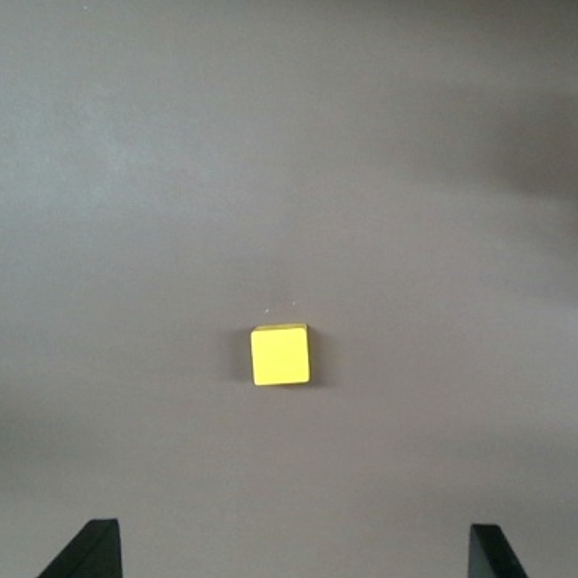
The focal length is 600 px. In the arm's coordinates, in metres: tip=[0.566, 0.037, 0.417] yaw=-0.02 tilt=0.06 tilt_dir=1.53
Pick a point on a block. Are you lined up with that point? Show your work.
Block: at (279, 354)
Going straight down, the gripper lands at: (324, 357)
Error right in the picture ~ -0.039 m
Error up in the picture ~ 0.008 m
Picture right, in the arm's axes = (cos(yaw), sin(yaw)) = (cos(-0.02), sin(-0.02)) = (1.000, -0.020)
Picture up, in the arm's axes = (-sin(yaw), cos(yaw)) = (0.020, 1.000)
Move = error right * picture right + error up * picture up = -0.039 * (1.000, -0.020) + 0.008 * (0.020, 1.000) = (-0.039, 0.009) m
Target = tip + move = (0.566, 0.037) + (-0.039, 0.009) = (0.527, 0.046) m
Length of the move = sqrt((-0.039)**2 + 0.009**2) = 0.040 m
Lined up (within 0.02 m)? 0.040 >= 0.02, so no
